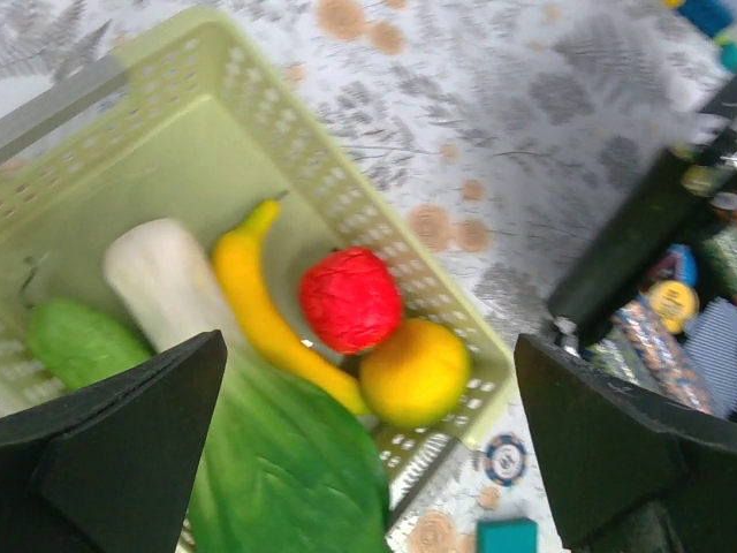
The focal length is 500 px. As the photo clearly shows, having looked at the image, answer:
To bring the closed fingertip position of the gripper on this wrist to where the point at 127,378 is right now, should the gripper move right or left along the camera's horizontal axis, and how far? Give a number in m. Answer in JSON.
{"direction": "left", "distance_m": 0.050}

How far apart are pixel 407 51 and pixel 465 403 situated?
28.7 cm

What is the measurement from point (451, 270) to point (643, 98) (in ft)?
0.981

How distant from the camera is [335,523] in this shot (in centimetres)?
23.5

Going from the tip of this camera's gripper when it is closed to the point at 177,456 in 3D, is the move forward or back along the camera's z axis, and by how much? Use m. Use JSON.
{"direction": "back", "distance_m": 0.035}

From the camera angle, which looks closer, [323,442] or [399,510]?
[323,442]

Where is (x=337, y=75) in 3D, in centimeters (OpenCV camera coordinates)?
(-2.4, -15.7, 38.7)

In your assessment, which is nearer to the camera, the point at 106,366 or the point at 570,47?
the point at 106,366

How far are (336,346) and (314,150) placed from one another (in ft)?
0.401

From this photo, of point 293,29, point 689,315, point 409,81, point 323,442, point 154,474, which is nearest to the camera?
point 154,474

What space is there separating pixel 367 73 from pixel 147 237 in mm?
224

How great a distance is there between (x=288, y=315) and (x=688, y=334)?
369 mm

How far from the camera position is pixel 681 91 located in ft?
1.732

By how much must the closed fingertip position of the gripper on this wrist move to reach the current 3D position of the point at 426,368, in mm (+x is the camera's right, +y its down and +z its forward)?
(36, 36, 155)

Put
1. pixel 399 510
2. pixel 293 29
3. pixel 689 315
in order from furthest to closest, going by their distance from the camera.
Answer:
pixel 689 315
pixel 293 29
pixel 399 510

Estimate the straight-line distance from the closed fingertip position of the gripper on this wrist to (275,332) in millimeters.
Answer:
170

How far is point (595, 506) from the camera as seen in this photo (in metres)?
0.094

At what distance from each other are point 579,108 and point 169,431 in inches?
18.92

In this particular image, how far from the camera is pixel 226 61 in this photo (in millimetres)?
298

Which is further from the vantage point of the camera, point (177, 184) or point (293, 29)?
point (293, 29)

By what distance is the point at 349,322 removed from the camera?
1.004 feet

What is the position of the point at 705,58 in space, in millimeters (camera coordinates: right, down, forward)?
(380, -246, 549)

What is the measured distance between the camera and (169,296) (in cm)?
26.9

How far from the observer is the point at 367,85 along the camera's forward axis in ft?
1.296

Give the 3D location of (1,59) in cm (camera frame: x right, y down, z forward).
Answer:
(-22.8, -13.5, 30.9)

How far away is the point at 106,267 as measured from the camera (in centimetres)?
27.4

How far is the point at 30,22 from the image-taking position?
1.039ft
